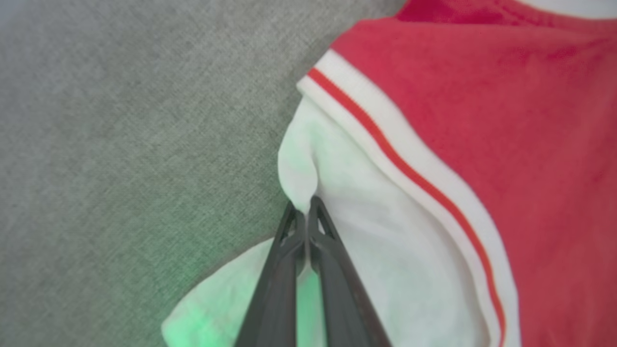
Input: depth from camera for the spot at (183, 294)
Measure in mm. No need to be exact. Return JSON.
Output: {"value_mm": 111}
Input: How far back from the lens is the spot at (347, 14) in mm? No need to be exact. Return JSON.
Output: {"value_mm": 107}
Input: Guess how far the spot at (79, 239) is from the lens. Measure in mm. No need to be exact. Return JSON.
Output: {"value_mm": 107}
